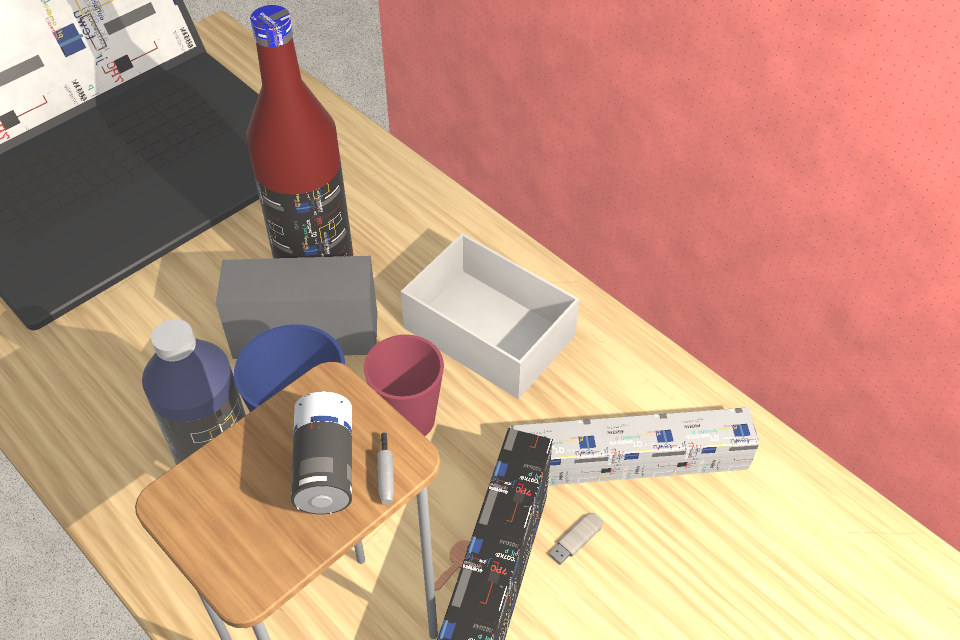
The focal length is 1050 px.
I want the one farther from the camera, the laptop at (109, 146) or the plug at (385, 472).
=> the laptop
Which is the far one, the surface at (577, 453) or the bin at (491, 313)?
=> the bin at (491, 313)
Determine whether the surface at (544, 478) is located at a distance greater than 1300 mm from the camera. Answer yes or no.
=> no
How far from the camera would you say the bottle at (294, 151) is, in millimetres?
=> 857 mm
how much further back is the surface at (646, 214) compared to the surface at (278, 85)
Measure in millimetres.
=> 500 mm
